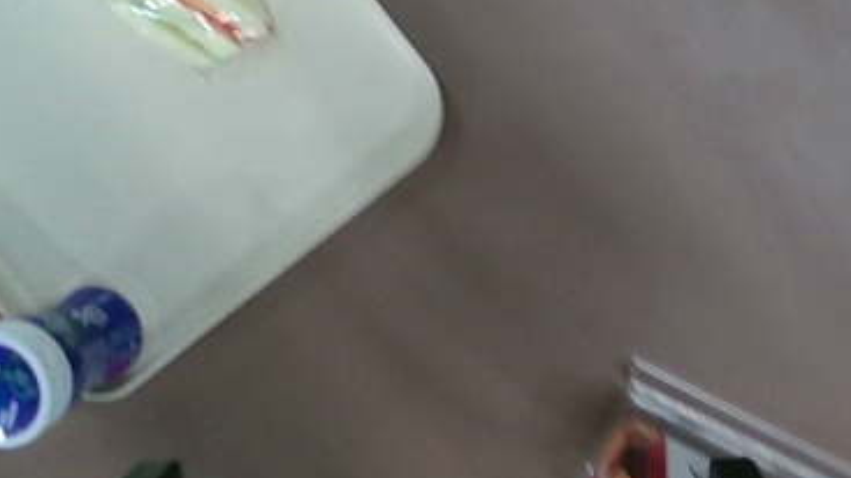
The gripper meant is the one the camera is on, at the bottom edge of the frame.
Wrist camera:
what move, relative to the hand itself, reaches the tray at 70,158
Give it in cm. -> 22.3 centimetres to the left; 1.4 centimetres up; 31.6 centimetres forward
